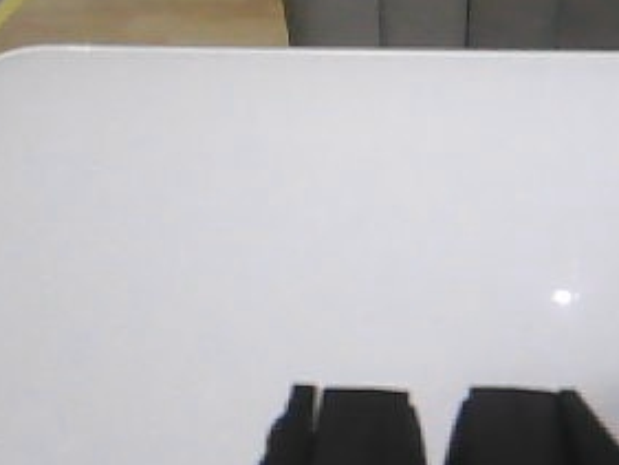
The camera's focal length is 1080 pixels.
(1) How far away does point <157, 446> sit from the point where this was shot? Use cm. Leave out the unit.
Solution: 52.1
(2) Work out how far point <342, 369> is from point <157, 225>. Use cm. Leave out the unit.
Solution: 18.2
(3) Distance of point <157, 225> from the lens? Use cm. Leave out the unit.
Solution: 68.3
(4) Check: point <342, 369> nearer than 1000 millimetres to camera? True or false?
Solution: True.
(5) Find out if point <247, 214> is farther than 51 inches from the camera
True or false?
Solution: False.
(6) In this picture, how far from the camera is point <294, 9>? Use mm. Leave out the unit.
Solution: 1299
